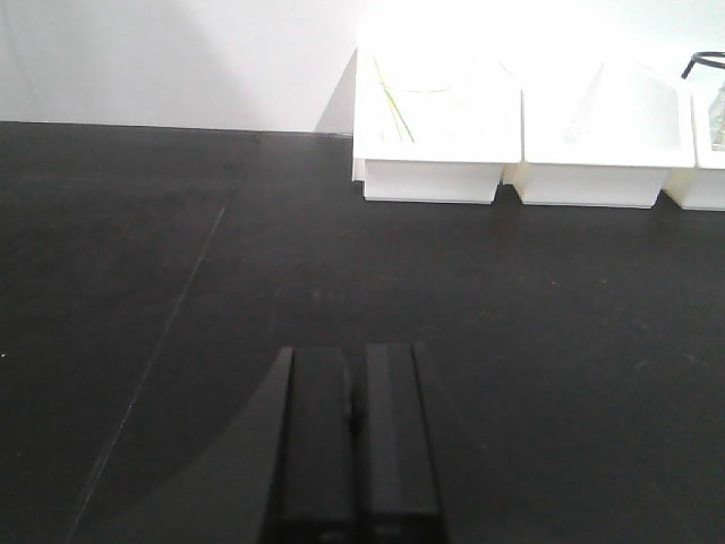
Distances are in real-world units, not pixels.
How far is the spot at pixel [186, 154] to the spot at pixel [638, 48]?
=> approx. 556 mm
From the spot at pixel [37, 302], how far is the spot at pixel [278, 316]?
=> approx. 174 mm
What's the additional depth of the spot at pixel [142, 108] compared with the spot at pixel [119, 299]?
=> approx. 316 mm
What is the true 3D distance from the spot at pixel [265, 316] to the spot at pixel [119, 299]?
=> approx. 110 mm
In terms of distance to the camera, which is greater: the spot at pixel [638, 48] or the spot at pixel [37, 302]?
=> the spot at pixel [638, 48]
